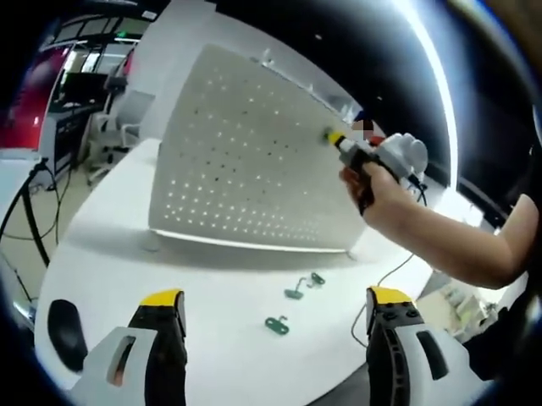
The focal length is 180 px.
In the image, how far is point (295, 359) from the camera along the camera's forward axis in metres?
0.22

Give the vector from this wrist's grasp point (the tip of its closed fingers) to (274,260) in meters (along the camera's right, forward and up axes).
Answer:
(0.006, 0.316, -0.085)

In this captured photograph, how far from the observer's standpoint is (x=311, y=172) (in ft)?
1.29

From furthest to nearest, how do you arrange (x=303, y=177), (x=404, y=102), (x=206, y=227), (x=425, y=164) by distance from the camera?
(x=404, y=102), (x=303, y=177), (x=206, y=227), (x=425, y=164)

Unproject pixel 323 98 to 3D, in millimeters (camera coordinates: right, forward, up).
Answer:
(897, 2740, 1970)

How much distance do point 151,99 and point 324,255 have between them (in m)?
2.07

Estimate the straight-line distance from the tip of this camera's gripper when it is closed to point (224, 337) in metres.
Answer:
0.18

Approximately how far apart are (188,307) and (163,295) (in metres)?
0.19

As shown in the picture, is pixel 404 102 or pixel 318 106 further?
pixel 404 102

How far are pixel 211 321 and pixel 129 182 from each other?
45.4cm

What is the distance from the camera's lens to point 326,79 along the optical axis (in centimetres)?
253.3

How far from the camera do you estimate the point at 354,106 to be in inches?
105.22

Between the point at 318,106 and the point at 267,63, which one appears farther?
the point at 267,63

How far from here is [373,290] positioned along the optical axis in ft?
0.31

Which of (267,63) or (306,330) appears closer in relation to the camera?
(306,330)

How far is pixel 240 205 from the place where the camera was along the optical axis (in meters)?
0.37

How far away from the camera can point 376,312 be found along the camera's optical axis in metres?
0.07

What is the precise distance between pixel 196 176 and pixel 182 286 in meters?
0.20

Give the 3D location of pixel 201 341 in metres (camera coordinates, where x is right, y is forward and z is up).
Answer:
(-0.102, 0.189, -0.192)

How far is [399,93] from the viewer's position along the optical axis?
2.01 meters

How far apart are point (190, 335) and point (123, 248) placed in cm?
19.9

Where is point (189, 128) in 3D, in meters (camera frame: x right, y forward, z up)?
(-0.136, 0.248, 0.126)

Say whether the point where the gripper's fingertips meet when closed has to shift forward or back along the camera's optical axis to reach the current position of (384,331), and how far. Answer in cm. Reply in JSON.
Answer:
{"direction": "back", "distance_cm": 6.8}

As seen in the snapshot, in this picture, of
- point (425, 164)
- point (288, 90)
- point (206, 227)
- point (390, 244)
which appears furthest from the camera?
point (390, 244)

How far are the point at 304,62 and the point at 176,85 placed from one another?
2038mm

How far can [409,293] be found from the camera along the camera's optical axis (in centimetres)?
59.1

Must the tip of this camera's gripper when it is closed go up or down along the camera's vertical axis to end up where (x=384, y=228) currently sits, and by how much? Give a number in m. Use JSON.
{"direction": "up", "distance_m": 0.022}
